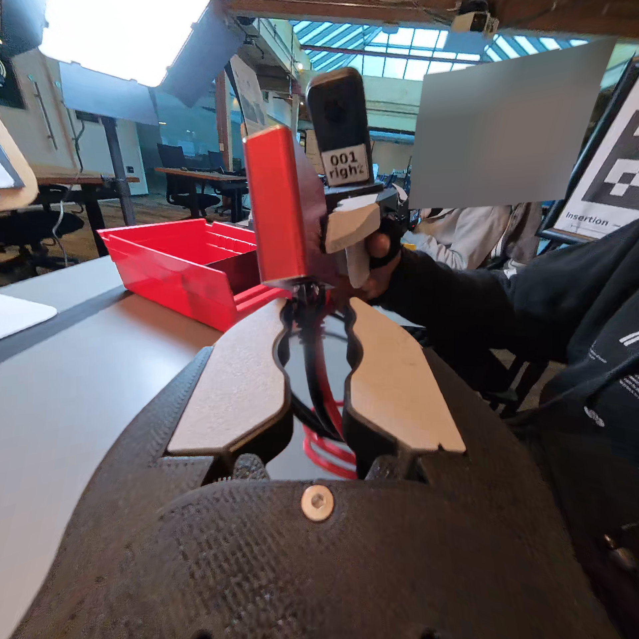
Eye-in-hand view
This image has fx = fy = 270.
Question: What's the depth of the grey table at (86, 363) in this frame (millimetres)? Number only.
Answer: 317

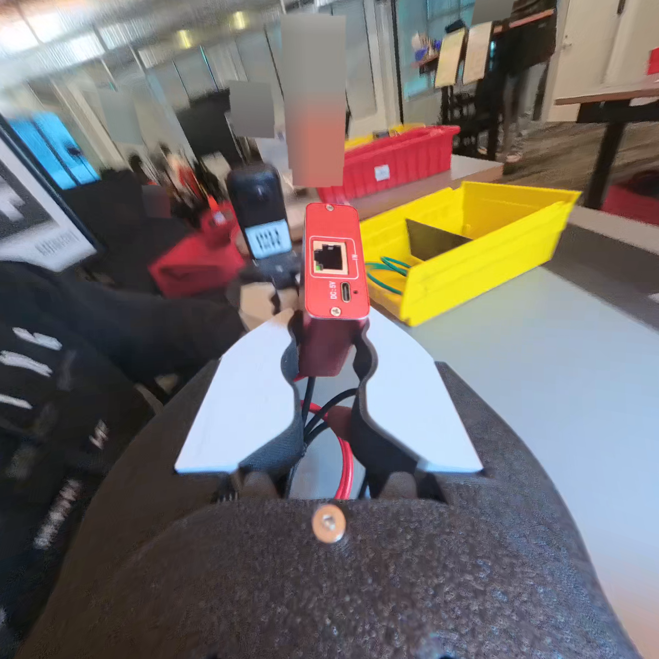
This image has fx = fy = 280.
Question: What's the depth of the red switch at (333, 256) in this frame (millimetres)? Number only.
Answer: 110

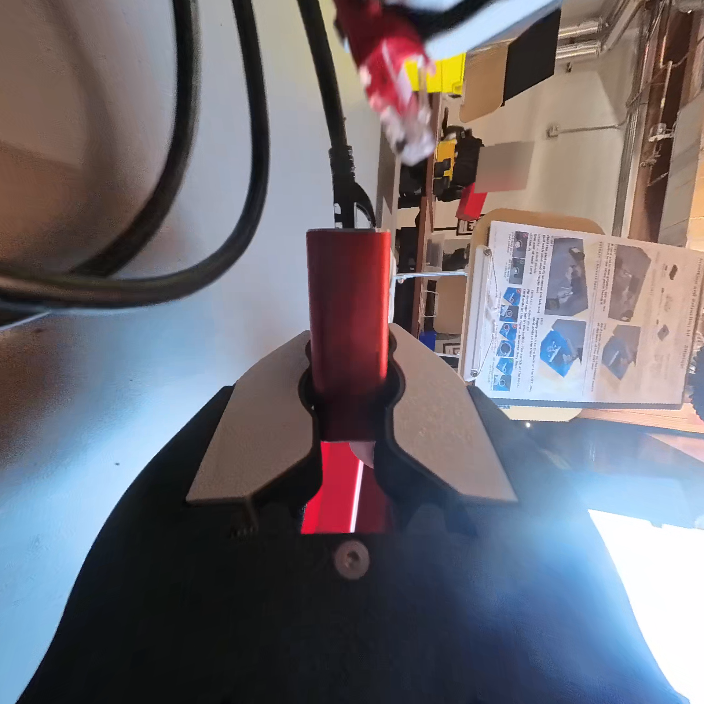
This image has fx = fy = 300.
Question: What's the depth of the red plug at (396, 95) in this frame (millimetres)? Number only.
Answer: 68

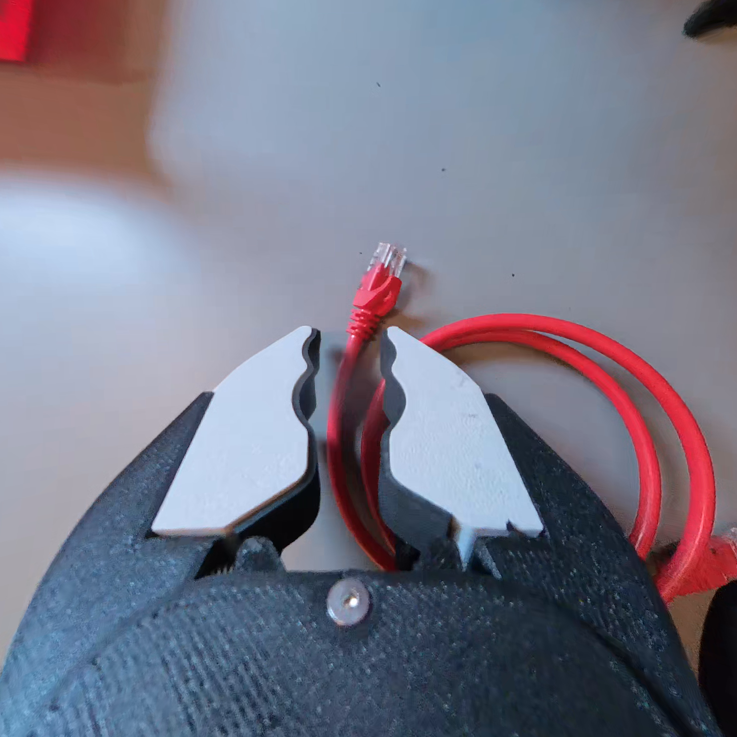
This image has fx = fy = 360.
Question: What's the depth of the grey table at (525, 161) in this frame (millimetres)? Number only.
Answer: 155

